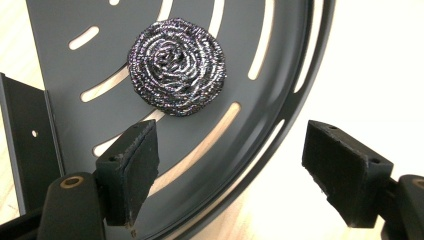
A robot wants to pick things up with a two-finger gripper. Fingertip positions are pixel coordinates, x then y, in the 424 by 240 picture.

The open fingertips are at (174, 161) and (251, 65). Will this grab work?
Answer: No

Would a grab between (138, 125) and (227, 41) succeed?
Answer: Yes

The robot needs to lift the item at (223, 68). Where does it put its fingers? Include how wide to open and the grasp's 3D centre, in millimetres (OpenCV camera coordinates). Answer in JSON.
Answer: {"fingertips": [[124, 94], [234, 62]], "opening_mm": 79, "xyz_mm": [-22, -30, 151]}

